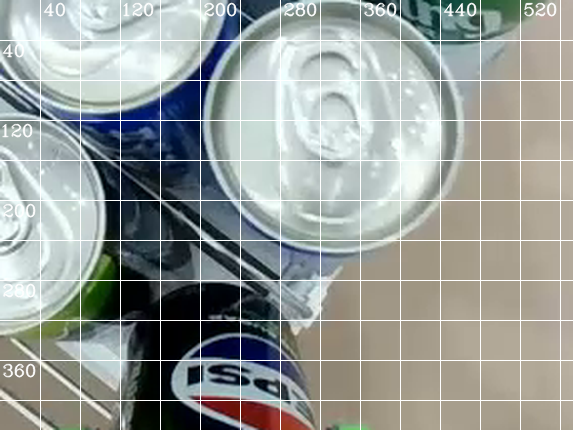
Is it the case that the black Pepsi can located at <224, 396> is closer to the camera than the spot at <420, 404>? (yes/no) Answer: yes
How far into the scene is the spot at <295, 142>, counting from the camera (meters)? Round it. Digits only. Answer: 0.14
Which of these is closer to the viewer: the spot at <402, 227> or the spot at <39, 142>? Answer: spot at <402, 227>
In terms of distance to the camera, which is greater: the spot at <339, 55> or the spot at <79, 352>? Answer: spot at <79, 352>
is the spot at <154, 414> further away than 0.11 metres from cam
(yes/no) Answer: yes
